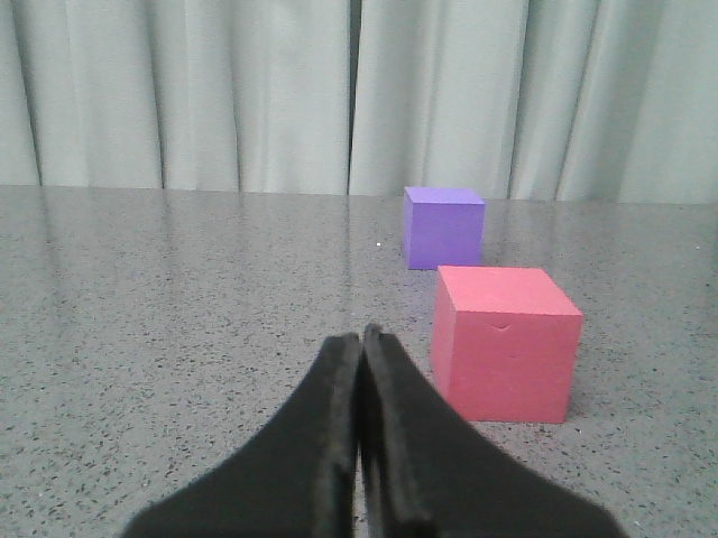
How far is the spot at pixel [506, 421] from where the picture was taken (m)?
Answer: 0.276 meters.
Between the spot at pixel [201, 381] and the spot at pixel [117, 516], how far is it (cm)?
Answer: 9.4 centimeters.
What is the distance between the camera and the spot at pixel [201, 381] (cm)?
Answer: 30.3 centimeters.
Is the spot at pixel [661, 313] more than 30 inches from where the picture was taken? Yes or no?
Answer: No.
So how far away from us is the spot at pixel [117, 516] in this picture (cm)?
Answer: 21.4 centimeters.
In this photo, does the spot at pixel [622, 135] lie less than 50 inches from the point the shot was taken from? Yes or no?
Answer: Yes.
